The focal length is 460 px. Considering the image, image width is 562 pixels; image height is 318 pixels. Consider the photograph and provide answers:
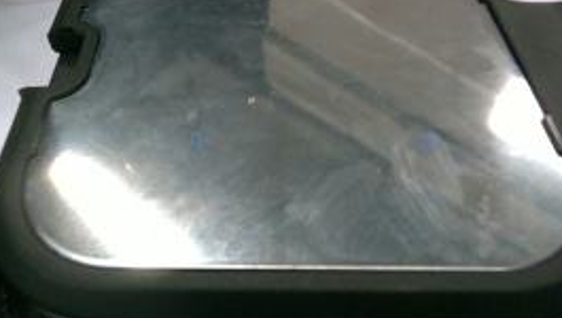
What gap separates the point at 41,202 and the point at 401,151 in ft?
0.18

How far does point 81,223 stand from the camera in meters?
0.06

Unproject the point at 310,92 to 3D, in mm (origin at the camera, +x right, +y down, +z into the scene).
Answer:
(5, -11, 78)

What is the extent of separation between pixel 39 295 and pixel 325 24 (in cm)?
6.6

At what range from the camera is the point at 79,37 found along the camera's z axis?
0.08 m

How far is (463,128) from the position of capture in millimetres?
75

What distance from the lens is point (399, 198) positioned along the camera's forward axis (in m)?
0.07

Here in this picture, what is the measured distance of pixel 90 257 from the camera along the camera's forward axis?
0.06m

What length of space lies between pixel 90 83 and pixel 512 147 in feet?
0.23

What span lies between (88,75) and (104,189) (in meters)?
0.02

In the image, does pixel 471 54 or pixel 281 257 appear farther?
pixel 471 54

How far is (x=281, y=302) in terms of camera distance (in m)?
0.06

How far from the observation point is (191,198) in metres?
0.07

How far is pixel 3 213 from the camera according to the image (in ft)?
0.21

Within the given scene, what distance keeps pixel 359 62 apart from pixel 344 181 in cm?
2.5

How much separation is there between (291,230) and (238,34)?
0.04m

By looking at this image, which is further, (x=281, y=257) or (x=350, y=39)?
(x=350, y=39)

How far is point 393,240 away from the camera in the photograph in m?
0.06

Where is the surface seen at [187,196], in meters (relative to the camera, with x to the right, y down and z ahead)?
(-0.014, 0.005, 0.066)

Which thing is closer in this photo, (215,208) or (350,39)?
(215,208)

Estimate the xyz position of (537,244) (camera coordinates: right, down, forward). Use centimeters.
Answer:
(3.3, 1.1, 6.4)
